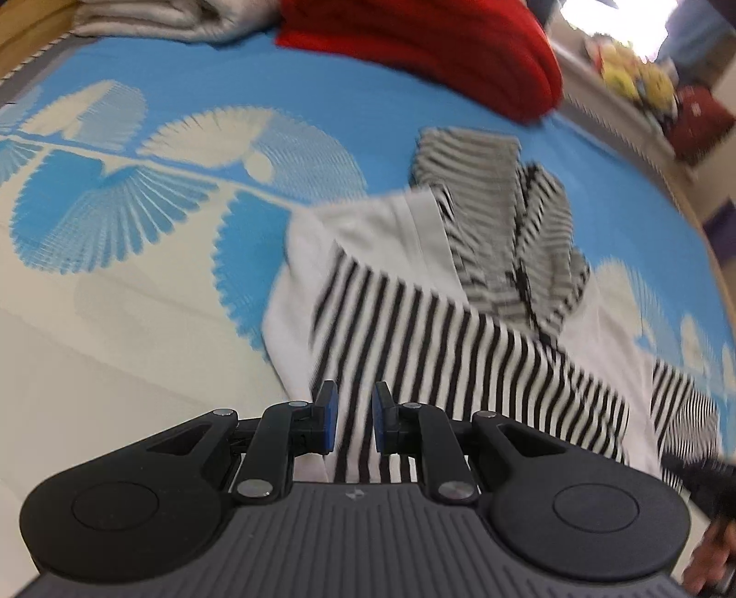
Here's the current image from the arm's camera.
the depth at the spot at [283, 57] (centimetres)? approx. 47 centimetres
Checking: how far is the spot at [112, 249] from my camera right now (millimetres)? approx. 250 millimetres
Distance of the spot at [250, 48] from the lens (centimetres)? approx. 47 centimetres
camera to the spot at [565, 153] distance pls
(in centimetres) approx. 58 centimetres
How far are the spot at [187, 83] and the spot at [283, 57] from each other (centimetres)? approx. 18 centimetres
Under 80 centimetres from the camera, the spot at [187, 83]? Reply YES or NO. YES
